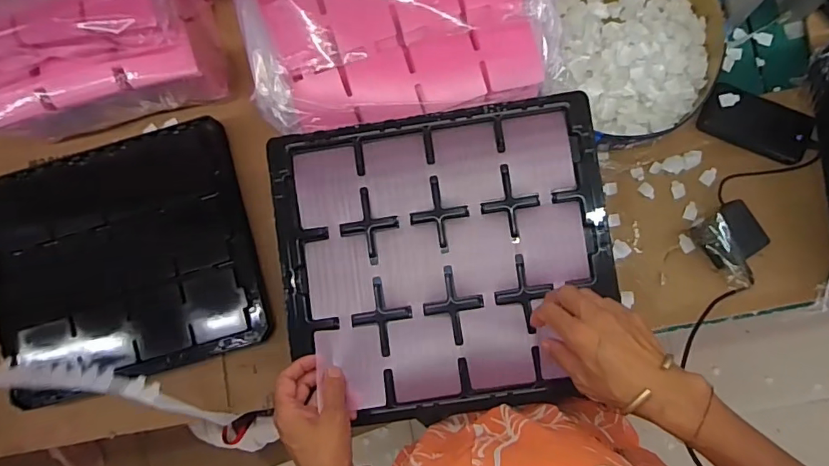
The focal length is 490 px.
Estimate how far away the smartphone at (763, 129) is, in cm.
73.7
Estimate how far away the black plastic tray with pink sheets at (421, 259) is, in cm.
55.4
